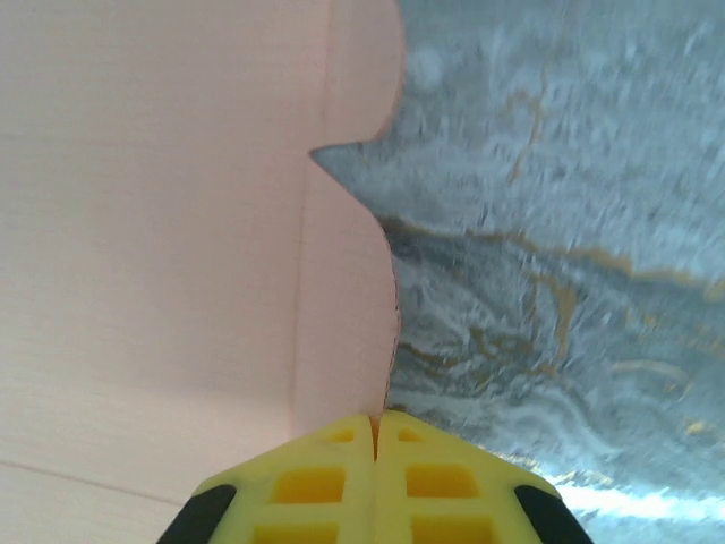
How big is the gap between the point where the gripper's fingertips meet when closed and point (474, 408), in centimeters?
3.0

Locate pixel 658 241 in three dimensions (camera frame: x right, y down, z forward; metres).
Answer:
(0.064, -0.007, 0.097)

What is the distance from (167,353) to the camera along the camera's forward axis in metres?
0.128

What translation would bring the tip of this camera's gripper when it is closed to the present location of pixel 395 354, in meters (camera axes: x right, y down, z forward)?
(0.006, -0.014, 0.020)

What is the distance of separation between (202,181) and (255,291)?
1.29 inches

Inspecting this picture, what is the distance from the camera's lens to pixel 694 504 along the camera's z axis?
10.1 cm

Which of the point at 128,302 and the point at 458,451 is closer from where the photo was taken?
the point at 458,451

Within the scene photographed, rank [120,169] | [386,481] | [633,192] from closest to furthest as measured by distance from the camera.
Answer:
1. [386,481]
2. [633,192]
3. [120,169]

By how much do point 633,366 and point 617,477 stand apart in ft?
0.090

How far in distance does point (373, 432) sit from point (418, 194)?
0.183ft

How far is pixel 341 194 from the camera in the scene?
0.111m

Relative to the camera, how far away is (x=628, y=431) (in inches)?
4.04

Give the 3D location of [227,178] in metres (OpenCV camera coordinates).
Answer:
(-0.037, -0.025, 0.117)

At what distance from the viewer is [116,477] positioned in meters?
0.139

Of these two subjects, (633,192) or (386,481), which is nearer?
(386,481)

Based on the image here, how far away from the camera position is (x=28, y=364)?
0.141m

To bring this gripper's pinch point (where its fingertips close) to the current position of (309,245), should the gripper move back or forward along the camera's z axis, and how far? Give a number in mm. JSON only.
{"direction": "forward", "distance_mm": 21}

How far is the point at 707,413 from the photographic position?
9.9 cm

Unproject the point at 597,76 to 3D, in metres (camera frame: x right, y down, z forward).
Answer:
(0.050, -0.043, 0.096)

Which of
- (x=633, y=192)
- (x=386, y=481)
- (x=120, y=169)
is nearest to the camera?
(x=386, y=481)

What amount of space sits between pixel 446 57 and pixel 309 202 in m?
0.047

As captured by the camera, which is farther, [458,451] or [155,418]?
[155,418]

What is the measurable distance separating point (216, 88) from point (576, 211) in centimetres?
9.4

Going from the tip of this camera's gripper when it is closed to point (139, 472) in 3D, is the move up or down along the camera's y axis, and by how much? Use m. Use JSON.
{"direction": "down", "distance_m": 0.027}

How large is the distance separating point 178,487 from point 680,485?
135 millimetres

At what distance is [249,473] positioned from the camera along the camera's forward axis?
6.6 cm

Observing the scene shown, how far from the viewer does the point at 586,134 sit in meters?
0.098
